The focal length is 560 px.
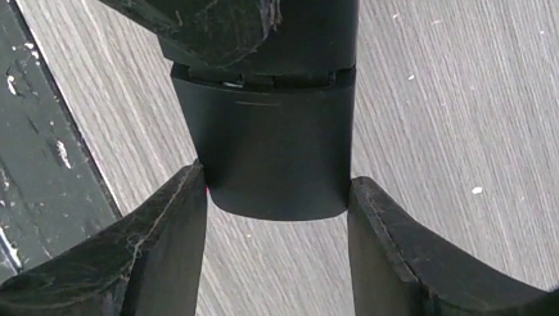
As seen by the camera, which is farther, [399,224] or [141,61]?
[141,61]

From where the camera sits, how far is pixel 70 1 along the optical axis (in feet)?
0.872

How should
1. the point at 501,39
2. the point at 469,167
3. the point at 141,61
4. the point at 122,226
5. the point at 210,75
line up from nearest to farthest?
the point at 122,226, the point at 210,75, the point at 141,61, the point at 501,39, the point at 469,167

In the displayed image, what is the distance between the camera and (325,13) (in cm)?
10.3

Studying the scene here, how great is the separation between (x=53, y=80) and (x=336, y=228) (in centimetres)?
17.1

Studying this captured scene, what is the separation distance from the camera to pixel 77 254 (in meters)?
0.089

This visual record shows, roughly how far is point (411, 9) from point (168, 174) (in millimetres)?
156

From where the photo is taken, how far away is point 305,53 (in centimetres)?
11.0

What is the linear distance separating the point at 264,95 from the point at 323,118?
0.053 ft

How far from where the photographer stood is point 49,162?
28.7cm

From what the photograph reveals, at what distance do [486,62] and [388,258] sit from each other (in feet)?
0.810

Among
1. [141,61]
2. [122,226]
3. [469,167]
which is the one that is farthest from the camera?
[469,167]

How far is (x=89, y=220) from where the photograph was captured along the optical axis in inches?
11.79

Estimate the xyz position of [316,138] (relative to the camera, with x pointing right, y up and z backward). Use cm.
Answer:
(0.9, 0.5, -13.2)

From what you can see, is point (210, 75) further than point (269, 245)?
No

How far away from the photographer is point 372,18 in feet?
0.942

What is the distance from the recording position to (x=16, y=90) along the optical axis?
0.900 ft

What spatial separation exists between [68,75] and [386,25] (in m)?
0.165

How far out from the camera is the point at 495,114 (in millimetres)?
313

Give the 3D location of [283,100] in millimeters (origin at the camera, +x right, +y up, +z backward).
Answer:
(1, 13, -122)

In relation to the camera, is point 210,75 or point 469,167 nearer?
point 210,75

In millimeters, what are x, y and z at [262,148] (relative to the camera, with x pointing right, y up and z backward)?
(-4, 2, -133)

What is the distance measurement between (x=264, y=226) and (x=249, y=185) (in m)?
0.174
